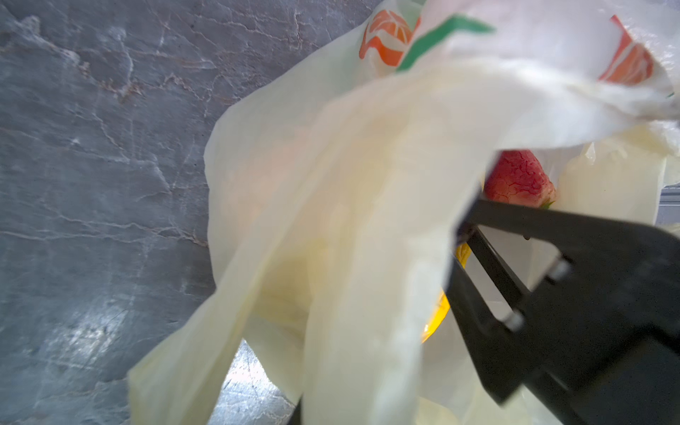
Measured in 3D, the distance from the spot at [203, 278] to the spot at [208, 194] is four centimetres.
Looking through the camera, the spot at [84, 204] is about ten centimetres away.
The distance from the spot at [155, 140] to the spot at [105, 185] is three centimetres.
From where the picture was taken, the spot at [208, 194] is about twelve centimetres away.
Measured in 3D, the distance from the spot at [245, 383] to the spot at [57, 107] is fourteen centimetres.
Along the camera's viewing axis, the spot at [203, 278] is twelve centimetres out.
The depth of the spot at [105, 185] is ten centimetres.
